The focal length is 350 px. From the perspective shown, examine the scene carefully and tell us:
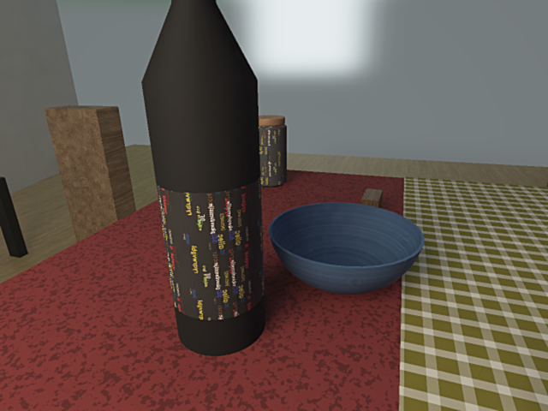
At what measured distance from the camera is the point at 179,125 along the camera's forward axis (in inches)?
9.52

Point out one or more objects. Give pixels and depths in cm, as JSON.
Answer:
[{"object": "bowl", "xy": [345, 246], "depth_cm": 48.1}, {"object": "jar", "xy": [272, 150], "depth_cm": 73.2}]

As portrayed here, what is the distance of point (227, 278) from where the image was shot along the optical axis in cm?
28.8

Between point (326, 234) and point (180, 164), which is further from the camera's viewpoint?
point (326, 234)

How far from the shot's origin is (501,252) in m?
0.48

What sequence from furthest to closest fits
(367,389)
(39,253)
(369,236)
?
(39,253) → (369,236) → (367,389)

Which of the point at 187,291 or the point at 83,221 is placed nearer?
the point at 187,291

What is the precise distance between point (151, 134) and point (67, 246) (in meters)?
2.71

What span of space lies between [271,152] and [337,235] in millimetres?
303

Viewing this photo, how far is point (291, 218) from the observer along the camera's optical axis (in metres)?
0.47

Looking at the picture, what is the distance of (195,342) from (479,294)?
1.022 ft

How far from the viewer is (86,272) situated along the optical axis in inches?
17.76

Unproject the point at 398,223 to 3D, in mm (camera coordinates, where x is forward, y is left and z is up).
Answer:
(446, -159, -24)

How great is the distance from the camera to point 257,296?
0.32 metres

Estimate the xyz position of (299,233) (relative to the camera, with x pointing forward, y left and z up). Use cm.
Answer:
(47.6, -3.4, -3.8)

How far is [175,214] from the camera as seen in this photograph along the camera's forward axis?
27.1 centimetres

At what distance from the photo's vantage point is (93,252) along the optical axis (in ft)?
1.65

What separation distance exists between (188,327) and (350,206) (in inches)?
10.94
